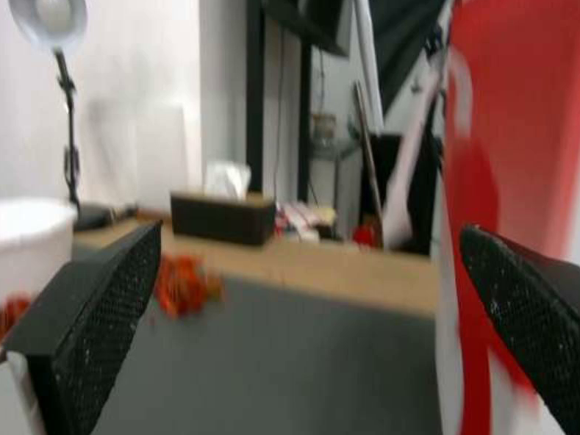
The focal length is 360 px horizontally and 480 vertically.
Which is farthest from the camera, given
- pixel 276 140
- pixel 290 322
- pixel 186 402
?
pixel 276 140

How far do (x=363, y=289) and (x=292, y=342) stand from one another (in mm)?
199

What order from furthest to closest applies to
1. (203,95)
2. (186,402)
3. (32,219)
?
(203,95), (32,219), (186,402)

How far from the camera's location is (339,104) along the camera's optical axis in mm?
2703

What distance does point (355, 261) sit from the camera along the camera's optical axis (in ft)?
2.491

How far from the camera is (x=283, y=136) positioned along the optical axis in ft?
4.338

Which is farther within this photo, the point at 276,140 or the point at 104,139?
the point at 276,140

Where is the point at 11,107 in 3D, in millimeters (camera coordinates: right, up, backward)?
(-899, 266, -1112)

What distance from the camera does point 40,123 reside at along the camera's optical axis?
3.554 feet

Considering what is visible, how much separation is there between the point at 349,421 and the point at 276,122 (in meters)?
0.973

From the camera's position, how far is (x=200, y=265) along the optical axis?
27.70 inches

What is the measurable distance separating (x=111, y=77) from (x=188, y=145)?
27.6 centimetres

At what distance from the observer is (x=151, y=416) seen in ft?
1.184

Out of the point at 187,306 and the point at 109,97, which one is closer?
the point at 187,306

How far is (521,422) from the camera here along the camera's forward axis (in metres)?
0.165

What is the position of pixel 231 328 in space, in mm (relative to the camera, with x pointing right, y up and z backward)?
(-84, -121, -513)

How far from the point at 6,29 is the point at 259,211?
3.108 ft

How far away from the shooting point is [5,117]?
1131 mm

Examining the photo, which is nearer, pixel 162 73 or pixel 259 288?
pixel 259 288

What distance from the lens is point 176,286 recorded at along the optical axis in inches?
22.36

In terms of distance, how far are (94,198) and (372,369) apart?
3.102ft

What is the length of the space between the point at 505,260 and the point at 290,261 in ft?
2.131

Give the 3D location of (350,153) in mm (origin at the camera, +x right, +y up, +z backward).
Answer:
(363, 287, -2179)
